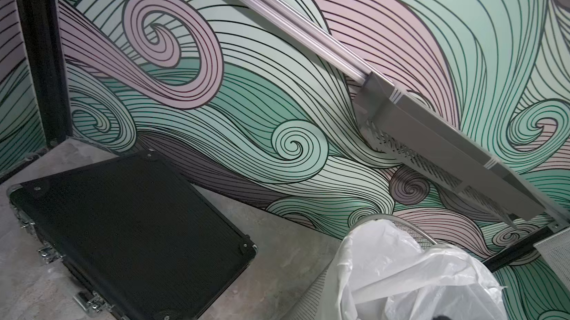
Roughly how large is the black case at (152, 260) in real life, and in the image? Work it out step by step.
Physical size ≈ 30.1 cm
Edges: (60, 173), (205, 310)
Size in pixels = √((205 - 60)² + (310 - 173)²) = 199 px
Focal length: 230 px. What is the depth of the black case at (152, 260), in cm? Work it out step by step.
Distance = focal length · physical size / size in pixels = 230 · 30.1 / 199 = 34.8 cm
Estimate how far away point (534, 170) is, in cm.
56.8
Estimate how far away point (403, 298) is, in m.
0.377
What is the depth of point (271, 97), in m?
0.461
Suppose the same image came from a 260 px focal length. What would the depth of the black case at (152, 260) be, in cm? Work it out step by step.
Distance = focal length · physical size / size in pixels = 260 · 30.1 / 199 = 39.3 cm
